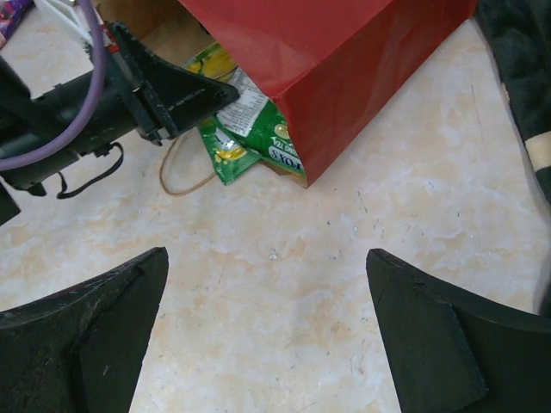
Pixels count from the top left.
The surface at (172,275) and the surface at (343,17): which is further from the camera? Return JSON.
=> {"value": "surface at (172,275)"}
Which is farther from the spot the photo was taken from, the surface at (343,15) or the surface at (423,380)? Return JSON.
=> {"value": "surface at (343,15)"}
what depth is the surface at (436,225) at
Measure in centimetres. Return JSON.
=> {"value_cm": 30.7}
